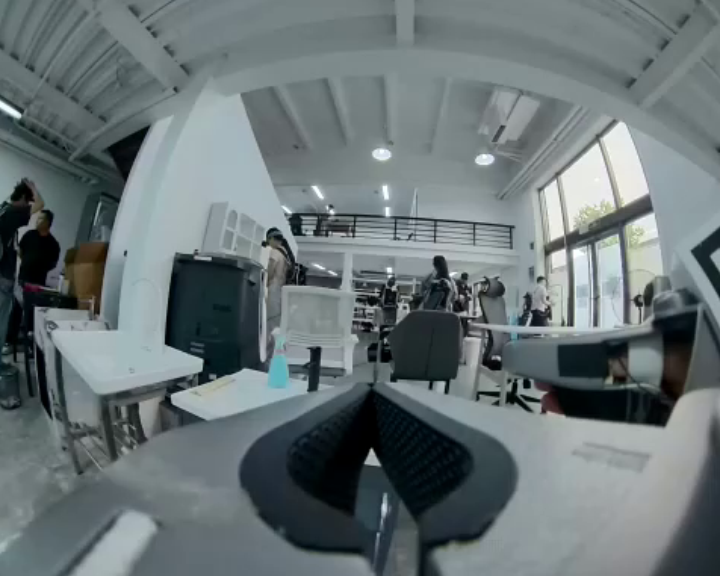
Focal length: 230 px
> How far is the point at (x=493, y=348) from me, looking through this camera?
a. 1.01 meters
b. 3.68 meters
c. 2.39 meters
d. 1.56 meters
d.
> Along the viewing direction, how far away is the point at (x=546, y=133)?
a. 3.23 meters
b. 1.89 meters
a.
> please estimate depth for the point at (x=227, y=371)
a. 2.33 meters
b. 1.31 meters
b.
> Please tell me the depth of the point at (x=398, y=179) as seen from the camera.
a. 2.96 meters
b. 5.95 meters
b.
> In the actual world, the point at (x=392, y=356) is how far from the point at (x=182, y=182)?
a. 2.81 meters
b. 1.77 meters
b.
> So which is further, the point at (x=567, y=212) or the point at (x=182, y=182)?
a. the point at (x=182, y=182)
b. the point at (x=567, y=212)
b.
